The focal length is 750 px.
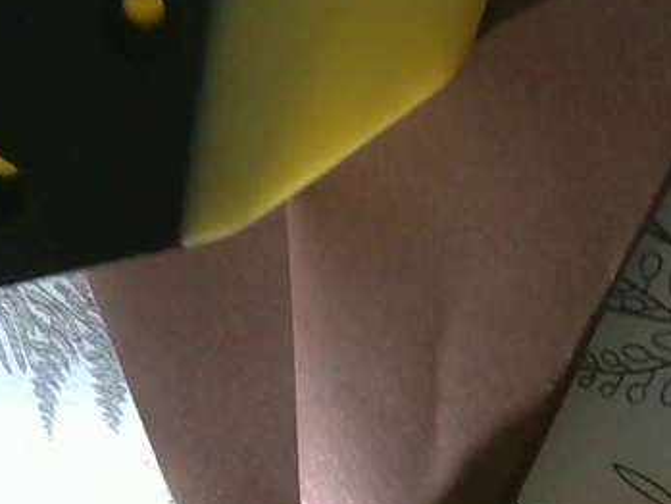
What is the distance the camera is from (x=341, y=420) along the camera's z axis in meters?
0.102

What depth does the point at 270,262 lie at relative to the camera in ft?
0.340

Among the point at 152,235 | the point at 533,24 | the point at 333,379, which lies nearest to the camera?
the point at 152,235

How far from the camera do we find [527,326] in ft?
0.283

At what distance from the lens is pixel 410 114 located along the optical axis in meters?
0.089

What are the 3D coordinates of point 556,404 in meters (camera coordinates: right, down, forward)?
(0.025, 0.017, 0.087)

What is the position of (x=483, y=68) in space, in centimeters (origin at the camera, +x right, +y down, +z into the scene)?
(1.6, -2.0, 8.4)

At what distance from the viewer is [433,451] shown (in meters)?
0.095

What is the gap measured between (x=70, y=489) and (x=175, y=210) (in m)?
0.100

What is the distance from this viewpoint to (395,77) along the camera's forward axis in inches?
2.78

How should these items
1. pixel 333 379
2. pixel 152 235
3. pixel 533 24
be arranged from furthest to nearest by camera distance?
pixel 333 379
pixel 533 24
pixel 152 235

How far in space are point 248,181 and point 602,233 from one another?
0.040 meters

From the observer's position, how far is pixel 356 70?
0.064 meters

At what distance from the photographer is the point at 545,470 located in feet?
0.294

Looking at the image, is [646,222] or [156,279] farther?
[156,279]

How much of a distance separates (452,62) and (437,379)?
0.123ft

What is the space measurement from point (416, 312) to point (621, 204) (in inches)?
1.03

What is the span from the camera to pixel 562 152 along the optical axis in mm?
81

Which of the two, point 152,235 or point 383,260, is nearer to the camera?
point 152,235

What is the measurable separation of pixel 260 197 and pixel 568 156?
0.036m

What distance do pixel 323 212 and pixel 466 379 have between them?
27mm

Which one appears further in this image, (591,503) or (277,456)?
(277,456)

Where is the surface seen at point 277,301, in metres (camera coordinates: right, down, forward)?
(-0.008, 0.007, 0.104)
